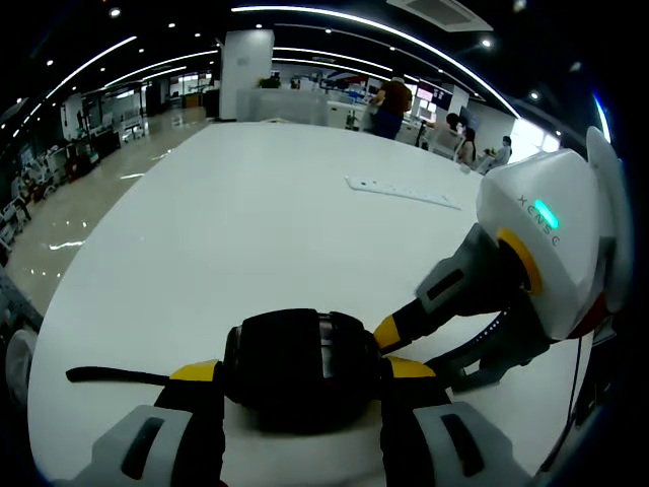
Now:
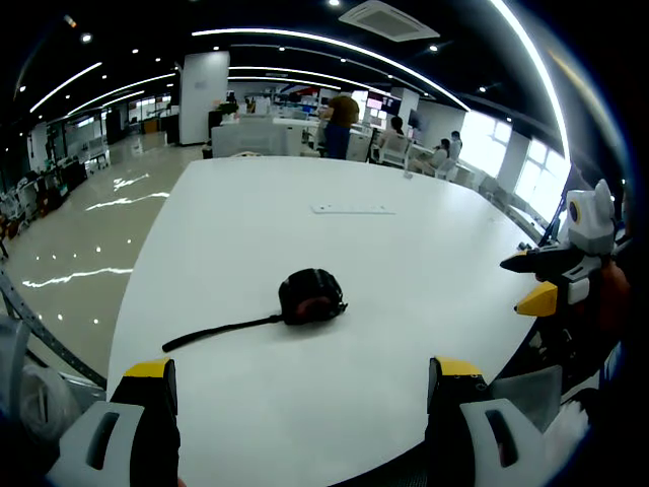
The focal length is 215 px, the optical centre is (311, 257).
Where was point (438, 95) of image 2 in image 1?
[488, 97]
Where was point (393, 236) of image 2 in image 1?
[461, 241]
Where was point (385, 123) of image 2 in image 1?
[435, 116]
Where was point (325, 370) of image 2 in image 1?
out of view
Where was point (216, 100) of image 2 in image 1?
[258, 78]
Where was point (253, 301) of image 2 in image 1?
[201, 336]
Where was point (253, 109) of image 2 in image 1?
[297, 88]
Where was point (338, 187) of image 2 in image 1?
[386, 164]
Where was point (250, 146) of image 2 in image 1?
[283, 113]
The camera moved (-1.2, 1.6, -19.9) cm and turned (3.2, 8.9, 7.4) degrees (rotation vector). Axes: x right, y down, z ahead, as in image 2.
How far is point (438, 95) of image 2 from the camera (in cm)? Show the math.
Match in image 1: (488, 97)
Lens distortion: too large to triangulate
Depth by eye: about 440.9 cm
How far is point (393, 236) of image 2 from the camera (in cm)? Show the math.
Match in image 1: (461, 241)
Lens distortion: too large to triangulate
Depth by eye: about 56.3 cm
